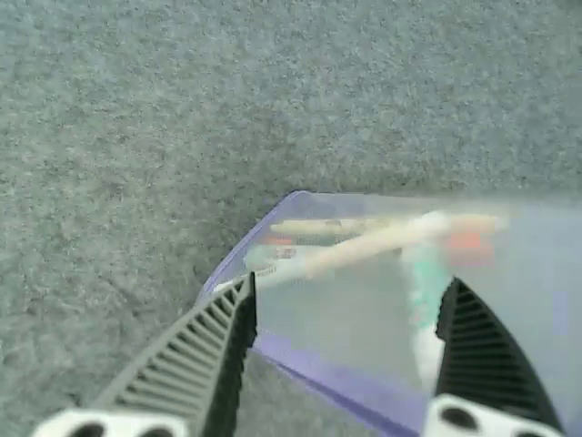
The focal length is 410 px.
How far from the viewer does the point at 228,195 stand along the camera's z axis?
0.836 ft

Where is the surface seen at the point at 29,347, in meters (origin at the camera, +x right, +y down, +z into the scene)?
(-0.130, 0.067, 0.212)

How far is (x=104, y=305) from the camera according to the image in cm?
22.5

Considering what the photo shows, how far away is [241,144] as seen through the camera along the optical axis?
26.2 centimetres

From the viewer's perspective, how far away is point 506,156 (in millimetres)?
327

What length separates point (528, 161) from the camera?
0.334m

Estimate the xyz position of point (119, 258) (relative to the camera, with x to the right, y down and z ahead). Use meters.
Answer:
(-0.091, 0.023, 0.231)

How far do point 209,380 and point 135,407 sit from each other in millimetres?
15

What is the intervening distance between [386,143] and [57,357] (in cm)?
24.1

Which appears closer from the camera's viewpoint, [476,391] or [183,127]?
[476,391]

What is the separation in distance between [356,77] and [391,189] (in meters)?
0.083

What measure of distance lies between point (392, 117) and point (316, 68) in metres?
0.065

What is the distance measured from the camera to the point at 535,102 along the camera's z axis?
0.344 m

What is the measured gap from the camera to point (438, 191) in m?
0.303

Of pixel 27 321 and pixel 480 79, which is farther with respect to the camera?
pixel 480 79

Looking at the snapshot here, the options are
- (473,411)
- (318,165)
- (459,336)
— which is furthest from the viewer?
(318,165)

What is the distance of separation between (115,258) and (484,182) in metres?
0.266

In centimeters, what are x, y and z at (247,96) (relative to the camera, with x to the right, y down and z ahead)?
(-2.3, -7.7, 26.8)

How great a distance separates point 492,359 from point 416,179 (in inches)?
8.78

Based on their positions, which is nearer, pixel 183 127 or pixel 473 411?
pixel 473 411

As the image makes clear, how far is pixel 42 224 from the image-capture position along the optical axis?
0.728 ft

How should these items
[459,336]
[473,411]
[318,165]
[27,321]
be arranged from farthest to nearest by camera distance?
[318,165] > [27,321] > [459,336] > [473,411]

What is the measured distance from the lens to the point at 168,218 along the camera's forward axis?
242mm
